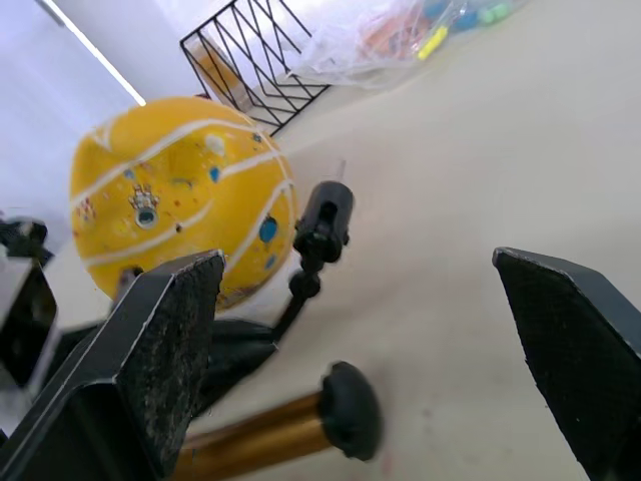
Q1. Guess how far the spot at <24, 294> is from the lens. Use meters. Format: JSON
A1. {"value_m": 0.144}

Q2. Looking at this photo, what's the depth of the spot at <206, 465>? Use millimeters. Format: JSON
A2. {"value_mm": 212}

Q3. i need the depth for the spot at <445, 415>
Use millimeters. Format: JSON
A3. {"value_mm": 186}

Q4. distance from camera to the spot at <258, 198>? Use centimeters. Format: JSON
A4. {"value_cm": 26.4}

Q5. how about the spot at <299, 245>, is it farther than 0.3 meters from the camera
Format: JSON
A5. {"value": false}

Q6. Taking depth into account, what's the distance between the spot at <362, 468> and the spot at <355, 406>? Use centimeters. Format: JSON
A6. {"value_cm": 3.9}

